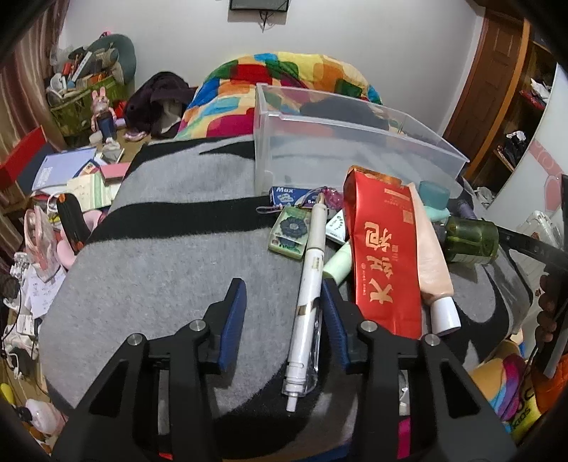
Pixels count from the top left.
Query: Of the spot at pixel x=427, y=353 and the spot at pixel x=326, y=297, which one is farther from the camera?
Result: spot at pixel x=326, y=297
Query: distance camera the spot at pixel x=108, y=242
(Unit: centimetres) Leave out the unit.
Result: 12.8
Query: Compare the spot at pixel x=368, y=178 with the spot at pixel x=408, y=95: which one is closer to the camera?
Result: spot at pixel x=368, y=178
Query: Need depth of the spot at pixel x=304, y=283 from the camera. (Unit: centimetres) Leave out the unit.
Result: 11.7
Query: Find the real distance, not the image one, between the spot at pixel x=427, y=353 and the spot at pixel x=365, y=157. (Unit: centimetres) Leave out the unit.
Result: 17.1
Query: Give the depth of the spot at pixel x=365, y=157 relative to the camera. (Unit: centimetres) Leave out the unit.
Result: 18.5
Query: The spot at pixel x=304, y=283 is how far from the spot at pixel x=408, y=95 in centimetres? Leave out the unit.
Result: 233.5
